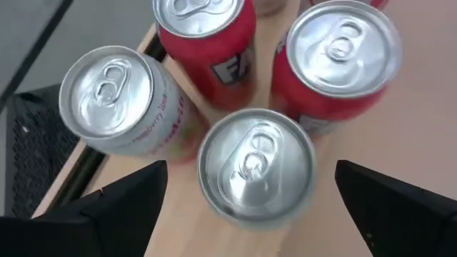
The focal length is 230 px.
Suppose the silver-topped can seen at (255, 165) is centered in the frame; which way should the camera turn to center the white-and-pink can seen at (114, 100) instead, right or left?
Left
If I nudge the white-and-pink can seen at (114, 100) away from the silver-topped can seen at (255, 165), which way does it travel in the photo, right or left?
Left
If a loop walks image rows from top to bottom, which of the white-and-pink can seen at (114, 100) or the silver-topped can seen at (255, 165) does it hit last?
The silver-topped can
